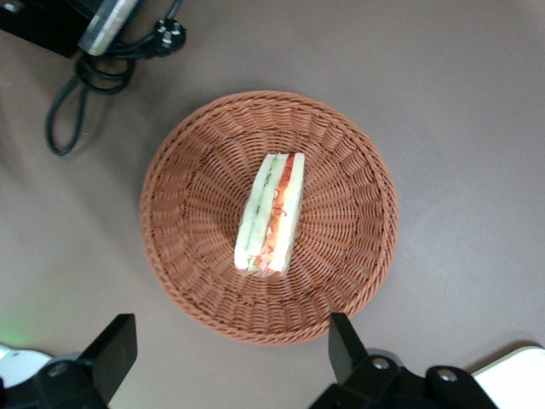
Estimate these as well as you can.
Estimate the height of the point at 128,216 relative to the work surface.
0.0 centimetres
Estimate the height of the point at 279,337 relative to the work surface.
5.6 centimetres
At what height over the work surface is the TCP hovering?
26.6 centimetres
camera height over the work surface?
41.8 centimetres
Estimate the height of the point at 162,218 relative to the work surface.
3.5 centimetres
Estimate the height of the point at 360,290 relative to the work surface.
5.5 centimetres
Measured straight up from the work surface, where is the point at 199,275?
1.8 centimetres
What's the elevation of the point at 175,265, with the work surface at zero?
3.4 centimetres
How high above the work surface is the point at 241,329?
4.7 centimetres
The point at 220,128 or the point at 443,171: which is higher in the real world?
the point at 220,128
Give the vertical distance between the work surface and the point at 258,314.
2.6 centimetres
